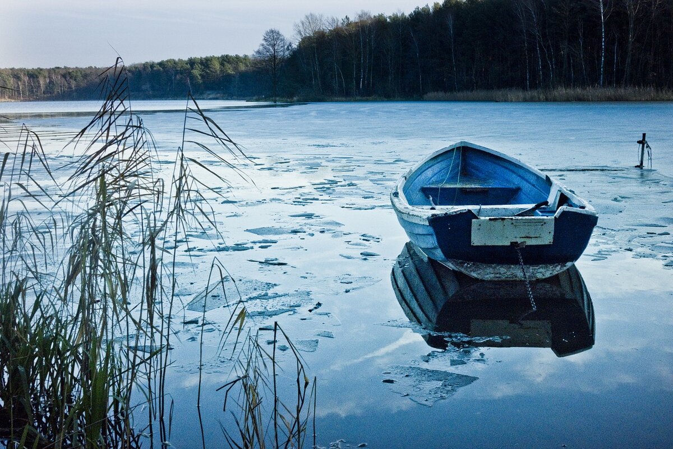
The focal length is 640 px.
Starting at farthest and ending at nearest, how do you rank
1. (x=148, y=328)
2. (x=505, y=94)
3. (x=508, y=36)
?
1. (x=508, y=36)
2. (x=505, y=94)
3. (x=148, y=328)

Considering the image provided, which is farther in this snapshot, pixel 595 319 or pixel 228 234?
pixel 228 234

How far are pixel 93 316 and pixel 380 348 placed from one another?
55.8 inches

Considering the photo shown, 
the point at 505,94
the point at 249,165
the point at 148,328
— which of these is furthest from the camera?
the point at 505,94

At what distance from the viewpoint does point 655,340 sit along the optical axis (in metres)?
3.24

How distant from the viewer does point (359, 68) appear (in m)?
56.3

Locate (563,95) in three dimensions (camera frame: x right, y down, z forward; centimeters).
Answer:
(1029, -587, 2888)

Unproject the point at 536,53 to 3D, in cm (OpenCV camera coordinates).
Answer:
(1332, -1138, 4241)

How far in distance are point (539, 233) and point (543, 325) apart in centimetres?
65

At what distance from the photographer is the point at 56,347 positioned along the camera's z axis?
2.33 meters

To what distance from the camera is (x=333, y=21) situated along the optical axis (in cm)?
6328

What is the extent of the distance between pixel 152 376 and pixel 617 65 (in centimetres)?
4080

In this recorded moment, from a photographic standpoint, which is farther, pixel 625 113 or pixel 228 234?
pixel 625 113

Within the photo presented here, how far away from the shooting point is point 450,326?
353 centimetres

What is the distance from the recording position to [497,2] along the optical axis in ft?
156

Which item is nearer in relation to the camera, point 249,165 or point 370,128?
point 249,165

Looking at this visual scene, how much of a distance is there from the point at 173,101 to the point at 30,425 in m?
80.8

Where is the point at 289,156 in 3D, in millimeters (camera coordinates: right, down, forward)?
(-889, -1268, 11938)

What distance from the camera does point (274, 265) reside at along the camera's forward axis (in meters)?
4.64

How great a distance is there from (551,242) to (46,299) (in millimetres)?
3181

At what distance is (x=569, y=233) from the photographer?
13.0 feet

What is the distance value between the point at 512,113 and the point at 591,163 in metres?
13.9

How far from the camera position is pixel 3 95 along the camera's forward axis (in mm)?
3588
